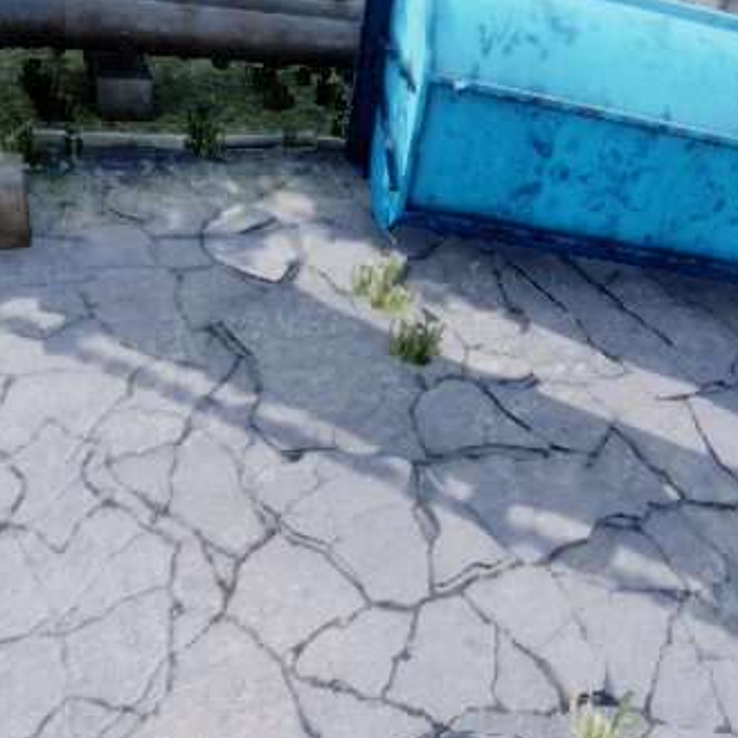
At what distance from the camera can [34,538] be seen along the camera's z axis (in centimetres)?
446

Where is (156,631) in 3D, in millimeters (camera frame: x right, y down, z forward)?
(-1024, 1298, 4118)

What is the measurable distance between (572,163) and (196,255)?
11.4 ft

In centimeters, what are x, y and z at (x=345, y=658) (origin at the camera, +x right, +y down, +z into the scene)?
(-8, 149, 408)

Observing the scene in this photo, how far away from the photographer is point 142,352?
5700 millimetres

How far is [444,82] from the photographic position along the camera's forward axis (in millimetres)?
5620

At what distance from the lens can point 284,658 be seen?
4061 mm

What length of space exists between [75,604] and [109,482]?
792 millimetres

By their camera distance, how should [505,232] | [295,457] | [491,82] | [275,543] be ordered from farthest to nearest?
[505,232]
[491,82]
[295,457]
[275,543]

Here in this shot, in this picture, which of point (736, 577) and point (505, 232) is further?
point (505, 232)

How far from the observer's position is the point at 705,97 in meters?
5.67

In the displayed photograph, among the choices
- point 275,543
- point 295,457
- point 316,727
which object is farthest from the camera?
point 295,457

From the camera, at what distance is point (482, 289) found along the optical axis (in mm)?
6871

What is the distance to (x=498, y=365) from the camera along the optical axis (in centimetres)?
604

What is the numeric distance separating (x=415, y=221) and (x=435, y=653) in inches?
158

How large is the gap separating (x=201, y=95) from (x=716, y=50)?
652 cm

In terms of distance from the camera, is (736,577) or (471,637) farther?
(736,577)

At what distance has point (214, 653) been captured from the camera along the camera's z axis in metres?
4.05

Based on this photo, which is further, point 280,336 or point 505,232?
point 505,232

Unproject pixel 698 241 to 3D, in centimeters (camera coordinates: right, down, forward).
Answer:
(325, -125, 653)

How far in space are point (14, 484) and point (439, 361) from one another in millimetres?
3011

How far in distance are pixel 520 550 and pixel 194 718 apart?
2.03 m

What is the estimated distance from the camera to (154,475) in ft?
15.9
